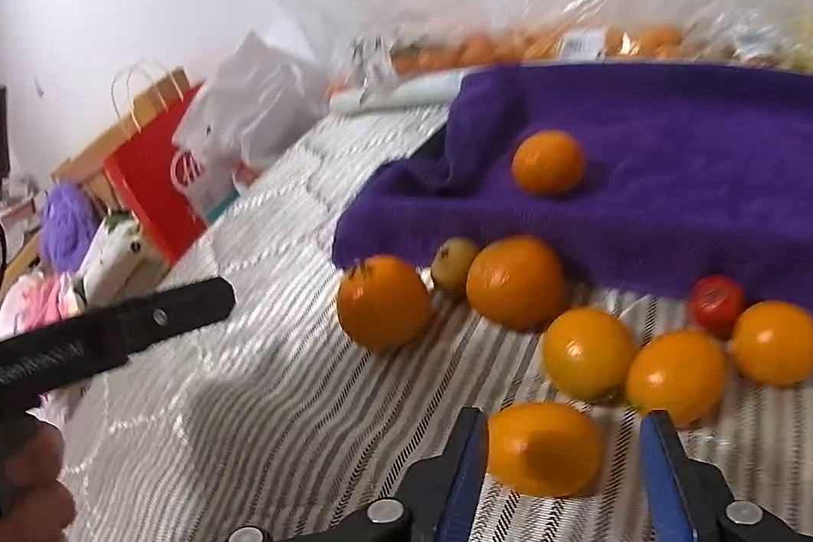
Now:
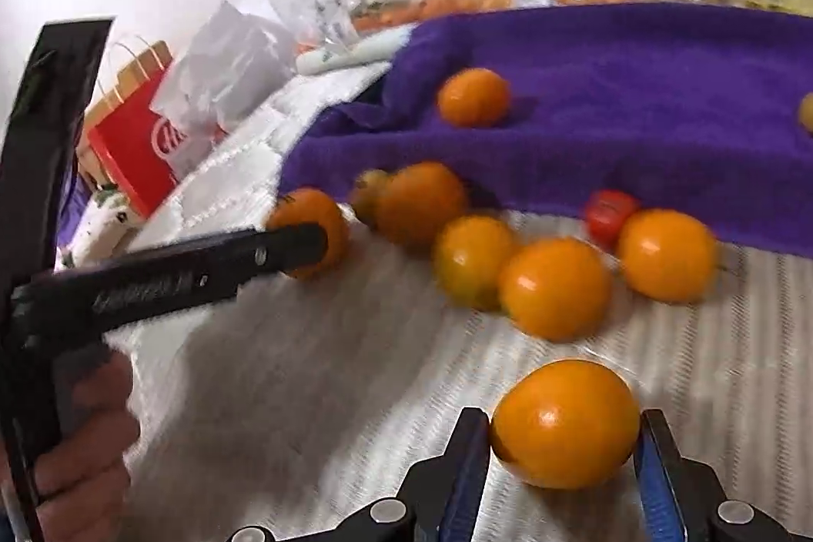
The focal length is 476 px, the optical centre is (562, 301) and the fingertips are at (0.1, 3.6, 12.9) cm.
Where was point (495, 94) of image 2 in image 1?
[571, 162]
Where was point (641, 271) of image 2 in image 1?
[753, 357]
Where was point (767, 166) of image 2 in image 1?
out of view
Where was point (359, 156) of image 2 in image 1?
[431, 220]
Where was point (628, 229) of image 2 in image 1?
[742, 319]
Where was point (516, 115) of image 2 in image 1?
[590, 185]
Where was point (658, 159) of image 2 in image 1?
[756, 246]
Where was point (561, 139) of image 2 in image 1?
[655, 222]
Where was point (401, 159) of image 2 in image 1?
[481, 228]
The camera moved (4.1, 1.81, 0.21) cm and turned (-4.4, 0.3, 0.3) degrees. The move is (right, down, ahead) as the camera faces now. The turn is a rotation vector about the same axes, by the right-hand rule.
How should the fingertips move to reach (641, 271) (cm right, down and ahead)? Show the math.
Same point in image 1: (753, 357)
Lens distortion: too large to triangulate
Depth by eye ≈ 15.7 cm
Right of the camera = (x - centre x) * depth / focal length = (641 - 562) * 15.7 / 476 = 2.6 cm
Down from the camera = (y - centre y) * depth / focal length = (271 - 301) * 15.7 / 476 = -1.0 cm
Offset = (right, down, depth) - fingertips = (2.6, -1.0, 15.7) - (0.1, 3.6, 12.9) = (2.5, -4.6, 2.8) cm
Would closing now pinch that exact spot? no
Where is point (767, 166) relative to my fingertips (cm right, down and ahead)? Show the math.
Same point in image 1: out of view, so can't triangulate
Depth by eye ≈ 15.8 cm
Right of the camera ≈ 7.5 cm
Down from the camera ≈ -5.0 cm
Offset = (right, down, depth) - fingertips = (7.5, -5.0, 15.8) - (0.1, 3.6, 12.9) = (7.4, -8.6, 2.9) cm
Would closing now pinch that exact spot? no
